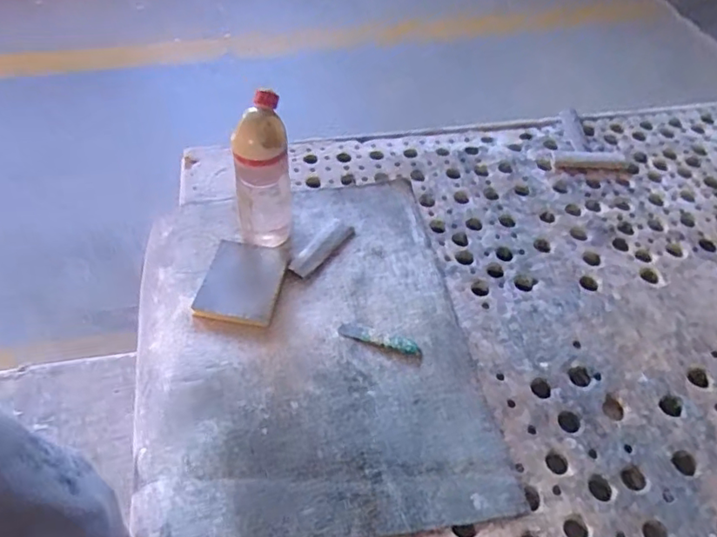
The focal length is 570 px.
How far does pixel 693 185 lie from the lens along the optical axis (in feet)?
2.994

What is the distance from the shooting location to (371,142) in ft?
3.300

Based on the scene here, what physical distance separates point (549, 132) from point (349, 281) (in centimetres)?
48.1

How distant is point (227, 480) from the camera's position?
0.585 meters

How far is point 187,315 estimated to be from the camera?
2.391 ft

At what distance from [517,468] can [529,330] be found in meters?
0.178

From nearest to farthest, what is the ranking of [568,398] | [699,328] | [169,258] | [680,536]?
1. [680,536]
2. [568,398]
3. [699,328]
4. [169,258]

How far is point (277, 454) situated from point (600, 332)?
1.359 ft

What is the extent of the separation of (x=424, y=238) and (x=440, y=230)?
0.107ft

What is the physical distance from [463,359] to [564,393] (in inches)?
4.55

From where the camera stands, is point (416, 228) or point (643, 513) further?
point (416, 228)

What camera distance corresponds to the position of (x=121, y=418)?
0.985 metres

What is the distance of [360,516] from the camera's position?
1.867 ft

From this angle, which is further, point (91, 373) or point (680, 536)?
point (91, 373)

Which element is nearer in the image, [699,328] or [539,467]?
[539,467]

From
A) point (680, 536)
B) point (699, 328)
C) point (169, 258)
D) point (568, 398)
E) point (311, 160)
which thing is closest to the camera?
point (680, 536)

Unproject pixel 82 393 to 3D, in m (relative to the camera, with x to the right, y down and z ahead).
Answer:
(-0.498, 0.224, 1.010)

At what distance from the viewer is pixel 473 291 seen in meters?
0.765

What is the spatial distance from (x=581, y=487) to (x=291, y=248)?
1.473 ft

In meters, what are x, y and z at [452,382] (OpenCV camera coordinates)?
(0.106, 0.130, 0.669)

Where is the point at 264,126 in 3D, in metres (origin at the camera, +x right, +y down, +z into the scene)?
(-0.114, -0.173, 0.684)

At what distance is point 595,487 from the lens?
1.978ft

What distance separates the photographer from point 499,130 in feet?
3.377
